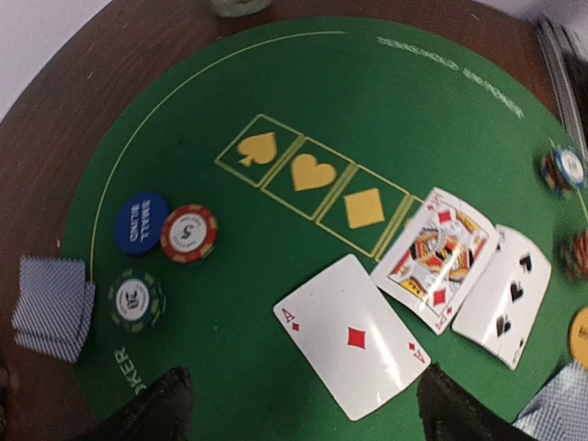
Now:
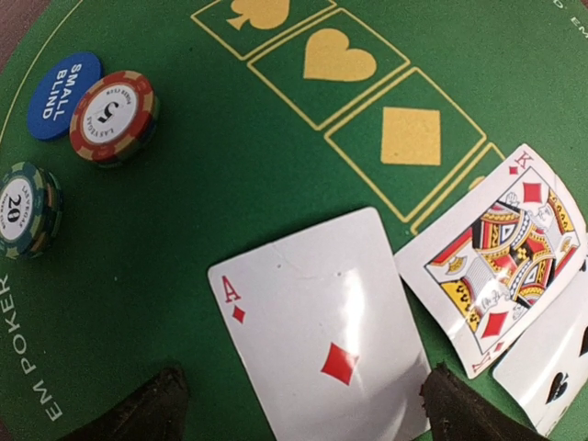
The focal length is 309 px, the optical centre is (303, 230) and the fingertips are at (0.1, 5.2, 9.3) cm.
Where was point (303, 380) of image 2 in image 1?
[339, 353]
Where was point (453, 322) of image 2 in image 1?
[414, 303]
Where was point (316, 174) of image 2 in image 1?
[316, 244]
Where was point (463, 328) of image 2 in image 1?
[423, 305]
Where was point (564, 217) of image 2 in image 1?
[471, 223]
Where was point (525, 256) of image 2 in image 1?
[447, 254]
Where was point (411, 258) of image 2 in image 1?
[379, 274]
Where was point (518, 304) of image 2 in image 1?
[451, 282]
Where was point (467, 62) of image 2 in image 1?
[390, 149]
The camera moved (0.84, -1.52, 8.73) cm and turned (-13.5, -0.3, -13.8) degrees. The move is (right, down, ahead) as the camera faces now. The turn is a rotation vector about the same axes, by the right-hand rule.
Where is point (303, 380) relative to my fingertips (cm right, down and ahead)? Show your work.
Match in image 1: (339, 353)
Lens distortion: large, but it mostly cancels out here
Corrected for the turn = (339, 353) rotated by (13.5, 0.3, 13.8) degrees = (318, 280)
Disparity in y = 280 - 380 = -100 px
Pixels from centre = 280 - 230 = 50 px
Depth = (focal length · move down - pixels from centre · move ahead) / disparity = (309 · (-1.52) - 50 · 8.73) / (-100) = (-469.68 - 436.5) / (-100) = -906.18 / (-100) = 9.1 cm
Right of the camera ≈ 0.0 cm
Down from the camera ≈ 4.8 cm
Offset = (right, down, depth) - fingertips = (0.0, 4.8, 9.1) - (0.1, 5.2, 9.3) = (-0.1, -0.4, -0.2) cm
Between the fingers? yes
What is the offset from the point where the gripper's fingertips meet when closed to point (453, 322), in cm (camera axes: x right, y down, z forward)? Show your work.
Match in image 1: (414, 303)
Lens distortion: large, but it mostly cancels out here
Corrected for the turn = (414, 303) rotated by (13.5, 0.3, 13.8) degrees = (400, 253)
Disparity in y = 253 - 322 = -69 px
Pixels from centre = 253 - 230 = 23 px
Depth = (focal length · move down - pixels from centre · move ahead) / disparity = (309 · (-1.52) - 23 · 8.73) / (-69) = (-469.68 - 200.79) / (-69) = -670.47 / (-69) = 9.7 cm
Right of the camera ≈ 5.3 cm
Down from the camera ≈ 3.2 cm
Offset = (right, down, depth) - fingertips = (5.3, 3.2, 9.7) - (0.1, 5.2, 9.3) = (5.2, -2.0, 0.4) cm
Between the fingers? no
